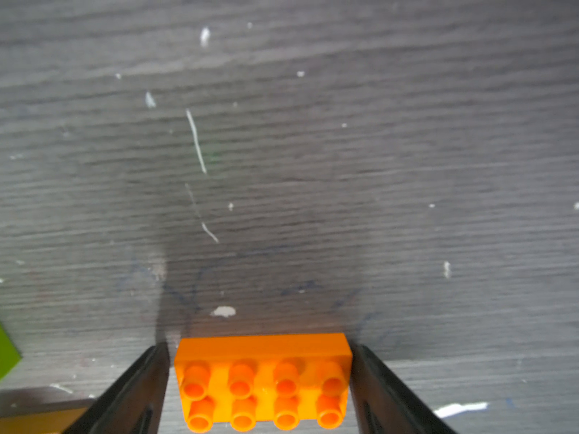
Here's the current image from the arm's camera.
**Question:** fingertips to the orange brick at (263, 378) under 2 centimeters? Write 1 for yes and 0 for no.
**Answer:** 1

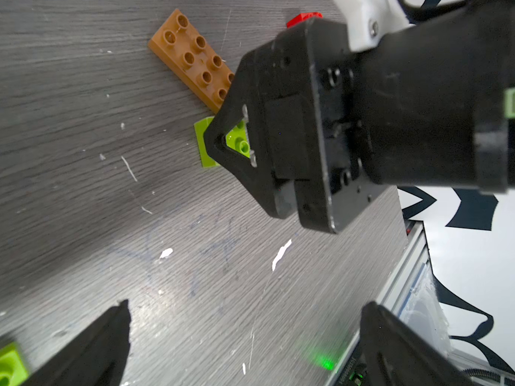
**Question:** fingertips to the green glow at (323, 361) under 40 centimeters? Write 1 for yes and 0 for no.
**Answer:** 1

